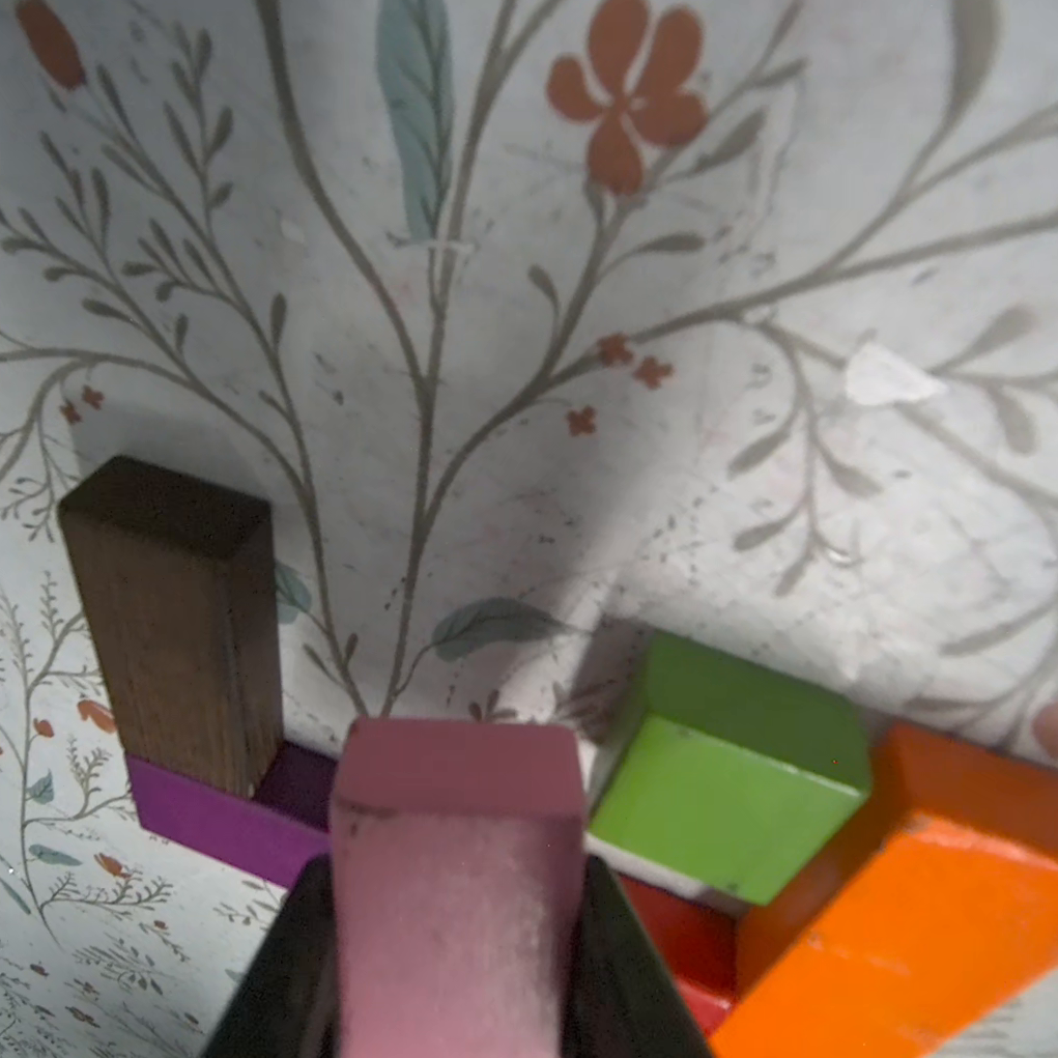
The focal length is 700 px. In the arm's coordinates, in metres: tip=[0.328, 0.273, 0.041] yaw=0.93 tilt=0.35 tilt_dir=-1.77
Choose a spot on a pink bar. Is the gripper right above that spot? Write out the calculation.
Pink bar: pixel (457, 898)
Where the gripper would land: (473, 883)
Error right in the picture: about 0.002 m
Error up in the picture: about 0.016 m (measured parallel to the ground, though from here the point appears below the landing spot)
Picture right, in the arm's axes = (cos(yaw), sin(yaw)) = (cos(0.93), sin(0.93)) = (0.598, 0.802)
Picture up, in the arm's axes = (-sin(yaw), cos(yaw)) = (-0.802, 0.598)
Move = error right * picture right + error up * picture up = 0.002 * (0.598, 0.802) + 0.016 * (-0.802, 0.598) = (-0.012, 0.011) m
New position = tip + move = (0.328, 0.273) + (-0.012, 0.011) = (0.316, 0.284) m
Distance to move = sqrt((-0.012)^2 + 0.011^2) = 0.016 m
Lined up (within 0.02 m)? 0.016 < 0.02, so yes
